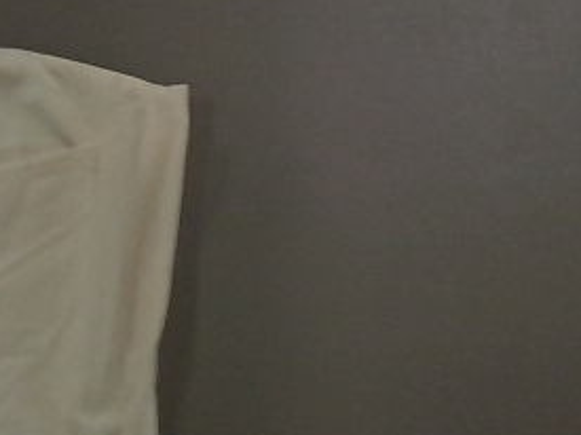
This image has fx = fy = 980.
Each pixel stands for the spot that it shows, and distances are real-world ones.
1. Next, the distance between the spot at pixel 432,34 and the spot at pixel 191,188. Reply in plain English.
Approximately 0.147 m.
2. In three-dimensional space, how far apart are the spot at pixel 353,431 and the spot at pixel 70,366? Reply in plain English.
About 0.133 m apart.
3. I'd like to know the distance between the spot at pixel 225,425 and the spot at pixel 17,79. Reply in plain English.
Best guess: 0.203 m.
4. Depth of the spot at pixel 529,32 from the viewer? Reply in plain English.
It's roughly 0.495 m from the lens.
